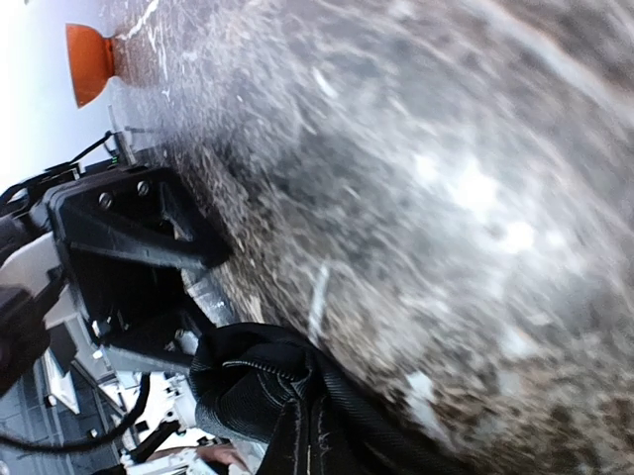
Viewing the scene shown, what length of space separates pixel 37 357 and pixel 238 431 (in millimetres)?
109

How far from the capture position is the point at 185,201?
0.500ft

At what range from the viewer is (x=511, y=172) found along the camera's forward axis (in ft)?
0.106

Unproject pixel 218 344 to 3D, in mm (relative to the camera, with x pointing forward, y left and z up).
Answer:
(109, 30, -36)

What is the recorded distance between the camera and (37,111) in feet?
1.563

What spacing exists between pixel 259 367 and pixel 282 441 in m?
0.031

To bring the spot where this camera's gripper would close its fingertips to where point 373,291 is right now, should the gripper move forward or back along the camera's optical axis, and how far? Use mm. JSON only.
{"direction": "back", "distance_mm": 33}

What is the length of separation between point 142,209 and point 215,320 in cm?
8.8

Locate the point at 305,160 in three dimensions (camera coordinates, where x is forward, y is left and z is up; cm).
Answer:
(6.5, 0.0, 1.5)

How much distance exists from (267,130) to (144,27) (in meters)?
0.147

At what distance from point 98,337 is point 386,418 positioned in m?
0.156

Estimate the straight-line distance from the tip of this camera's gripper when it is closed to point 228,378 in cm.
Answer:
3.0

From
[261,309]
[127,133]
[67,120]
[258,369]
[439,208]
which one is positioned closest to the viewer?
[439,208]

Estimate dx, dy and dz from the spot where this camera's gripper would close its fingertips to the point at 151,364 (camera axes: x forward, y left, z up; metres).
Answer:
(0.050, 0.076, -0.009)

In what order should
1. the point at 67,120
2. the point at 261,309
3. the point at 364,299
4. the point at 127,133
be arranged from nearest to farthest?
the point at 364,299, the point at 261,309, the point at 127,133, the point at 67,120

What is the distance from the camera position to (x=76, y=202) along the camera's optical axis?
126 mm

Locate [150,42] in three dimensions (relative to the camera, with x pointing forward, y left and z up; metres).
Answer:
(0.146, 0.084, 0.104)

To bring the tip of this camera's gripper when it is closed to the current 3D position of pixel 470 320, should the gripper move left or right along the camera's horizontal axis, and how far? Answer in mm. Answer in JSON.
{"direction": "right", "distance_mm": 23}

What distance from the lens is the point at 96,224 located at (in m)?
0.122

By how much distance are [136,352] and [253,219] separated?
0.104 m

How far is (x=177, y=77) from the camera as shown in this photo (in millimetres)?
119

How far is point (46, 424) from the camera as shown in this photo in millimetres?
2456

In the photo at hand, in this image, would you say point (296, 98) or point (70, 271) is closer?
point (296, 98)

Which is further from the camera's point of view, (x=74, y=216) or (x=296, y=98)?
(x=74, y=216)

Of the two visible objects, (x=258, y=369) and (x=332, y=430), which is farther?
(x=258, y=369)

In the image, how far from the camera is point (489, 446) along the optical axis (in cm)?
4.6

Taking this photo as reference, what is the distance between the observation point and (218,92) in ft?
0.296
